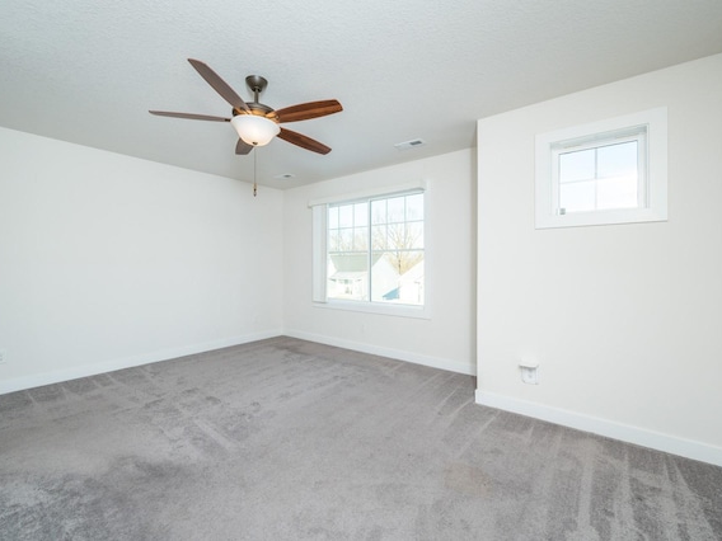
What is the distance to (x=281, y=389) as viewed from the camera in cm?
323

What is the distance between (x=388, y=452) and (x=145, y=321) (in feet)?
11.7

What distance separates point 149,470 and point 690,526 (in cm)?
289

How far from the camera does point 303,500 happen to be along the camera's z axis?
170 cm

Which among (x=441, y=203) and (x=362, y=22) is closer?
(x=362, y=22)

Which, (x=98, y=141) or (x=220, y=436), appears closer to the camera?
(x=220, y=436)

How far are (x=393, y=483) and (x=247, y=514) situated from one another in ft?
2.61

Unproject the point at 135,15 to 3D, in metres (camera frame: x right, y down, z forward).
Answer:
(-1.21, -1.37, 1.69)

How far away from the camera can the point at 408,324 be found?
13.9ft

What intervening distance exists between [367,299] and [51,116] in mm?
3925

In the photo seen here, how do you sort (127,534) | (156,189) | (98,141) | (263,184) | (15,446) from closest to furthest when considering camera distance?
(127,534) < (15,446) < (98,141) < (156,189) < (263,184)

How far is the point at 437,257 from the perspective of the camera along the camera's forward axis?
401 centimetres

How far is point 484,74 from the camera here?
2287 mm

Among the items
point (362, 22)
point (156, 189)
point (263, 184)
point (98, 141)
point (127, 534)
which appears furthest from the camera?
point (263, 184)

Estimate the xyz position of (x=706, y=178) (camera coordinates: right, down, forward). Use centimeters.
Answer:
(221, -59, 213)

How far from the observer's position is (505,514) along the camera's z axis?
1636 millimetres

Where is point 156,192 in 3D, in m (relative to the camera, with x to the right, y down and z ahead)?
(-2.69, -1.03, 4.15)

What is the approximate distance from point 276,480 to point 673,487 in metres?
2.25

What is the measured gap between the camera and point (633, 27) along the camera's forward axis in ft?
6.10

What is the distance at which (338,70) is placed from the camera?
2.20 meters

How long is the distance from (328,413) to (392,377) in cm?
107

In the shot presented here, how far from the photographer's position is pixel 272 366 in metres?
3.94

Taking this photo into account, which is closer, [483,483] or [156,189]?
[483,483]
